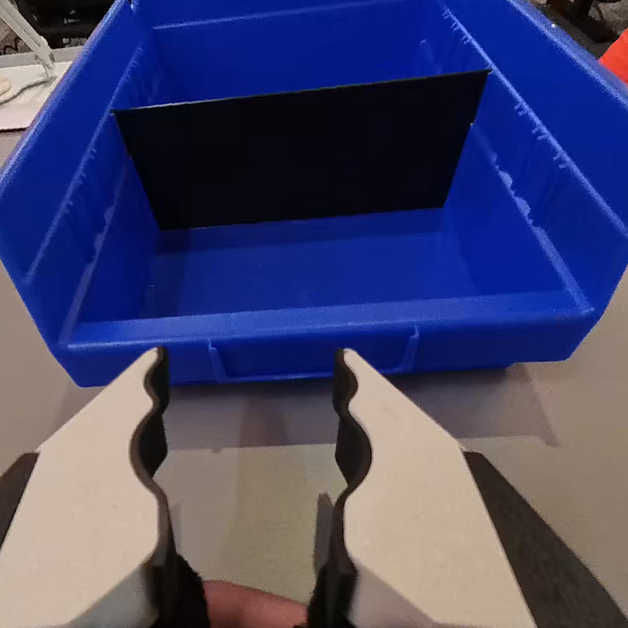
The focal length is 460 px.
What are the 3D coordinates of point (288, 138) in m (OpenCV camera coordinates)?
(-0.017, -0.093, 0.279)

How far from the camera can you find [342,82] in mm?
396

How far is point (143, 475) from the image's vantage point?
0.262 ft

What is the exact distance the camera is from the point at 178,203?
0.298 meters

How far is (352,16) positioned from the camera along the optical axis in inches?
14.68

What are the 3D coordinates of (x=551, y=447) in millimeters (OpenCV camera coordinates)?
(96, 58, 196)

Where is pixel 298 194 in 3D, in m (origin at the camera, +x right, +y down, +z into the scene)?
(-0.013, -0.069, 0.305)

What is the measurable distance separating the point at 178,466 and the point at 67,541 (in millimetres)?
128

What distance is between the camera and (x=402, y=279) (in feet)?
0.895

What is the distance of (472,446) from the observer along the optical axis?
196mm

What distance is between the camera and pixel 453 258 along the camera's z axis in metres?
0.286

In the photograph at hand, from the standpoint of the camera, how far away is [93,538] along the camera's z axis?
6.5 centimetres

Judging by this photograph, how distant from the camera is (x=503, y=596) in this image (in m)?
0.063
